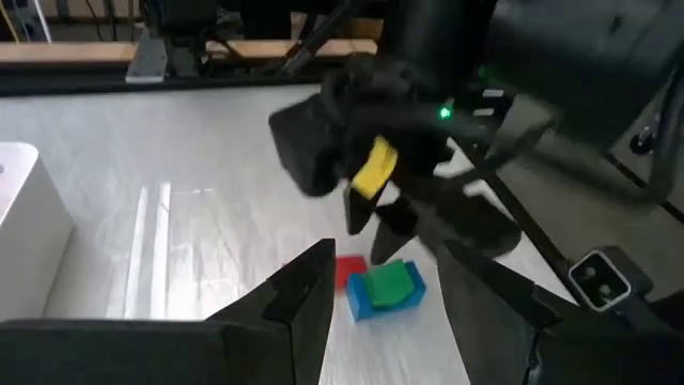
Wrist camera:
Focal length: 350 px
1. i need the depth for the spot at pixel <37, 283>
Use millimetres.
264
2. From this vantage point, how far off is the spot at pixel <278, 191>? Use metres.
0.391
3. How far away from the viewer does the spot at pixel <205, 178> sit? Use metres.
0.395
